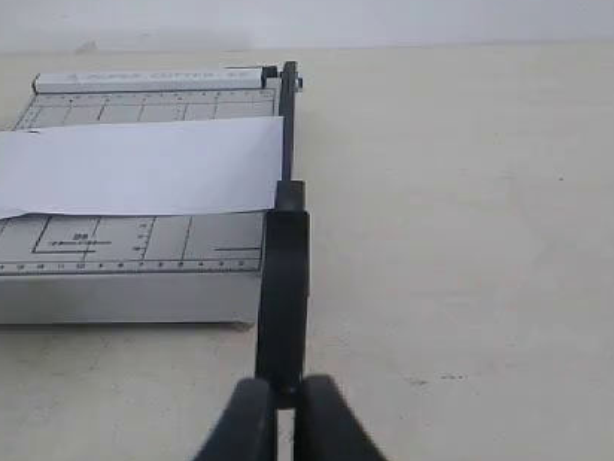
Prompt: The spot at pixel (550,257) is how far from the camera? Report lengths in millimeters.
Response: 421 millimeters

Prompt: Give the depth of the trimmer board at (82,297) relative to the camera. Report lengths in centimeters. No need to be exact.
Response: 37 centimeters

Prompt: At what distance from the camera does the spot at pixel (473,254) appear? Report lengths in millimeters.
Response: 426 millimeters

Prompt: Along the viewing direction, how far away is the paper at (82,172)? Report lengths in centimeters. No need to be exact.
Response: 44 centimeters

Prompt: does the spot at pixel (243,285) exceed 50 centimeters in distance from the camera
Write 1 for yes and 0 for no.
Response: 0

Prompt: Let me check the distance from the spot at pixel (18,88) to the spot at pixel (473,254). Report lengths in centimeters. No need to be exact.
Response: 42 centimeters

